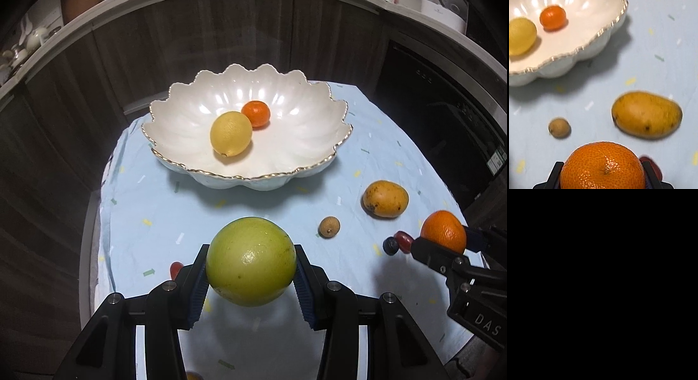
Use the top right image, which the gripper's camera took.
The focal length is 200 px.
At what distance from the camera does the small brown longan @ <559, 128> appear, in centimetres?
20.7 centimetres

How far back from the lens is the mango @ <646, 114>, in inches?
7.4 inches

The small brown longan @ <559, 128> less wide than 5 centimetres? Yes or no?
yes

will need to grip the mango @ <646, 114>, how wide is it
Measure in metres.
0.048 metres

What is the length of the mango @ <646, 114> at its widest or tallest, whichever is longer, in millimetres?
73 millimetres

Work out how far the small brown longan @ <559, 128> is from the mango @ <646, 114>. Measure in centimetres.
9.2 centimetres

